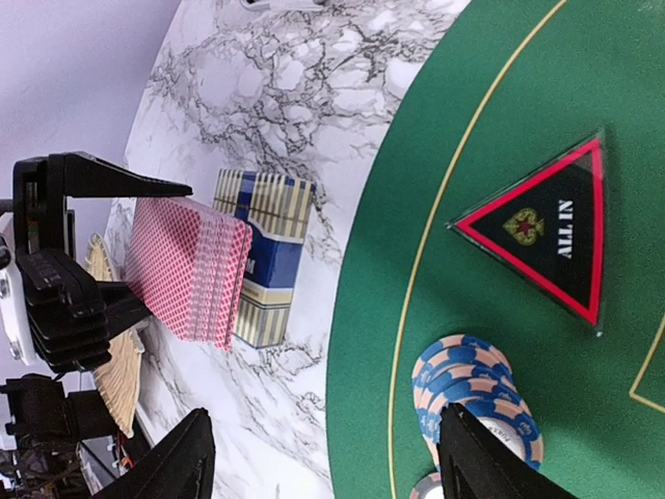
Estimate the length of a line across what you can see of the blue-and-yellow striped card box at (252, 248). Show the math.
Real size ~ 8.7 cm
Edges: (235, 334), (268, 174)
Size in the image = sqrt((268 - 235)**2 + (334 - 174)**2) = 163 px
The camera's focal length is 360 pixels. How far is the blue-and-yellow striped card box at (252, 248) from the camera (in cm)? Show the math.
Depth = focal length * real size / size in the image = 360 * 8.7 / 163 = 19.2 cm
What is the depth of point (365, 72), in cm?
16.9
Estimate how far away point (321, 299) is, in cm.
17.7
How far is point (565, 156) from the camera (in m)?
0.098
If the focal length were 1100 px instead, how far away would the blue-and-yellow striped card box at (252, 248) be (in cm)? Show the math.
Depth = focal length * real size / size in the image = 1100 * 8.7 / 163 = 58.7 cm
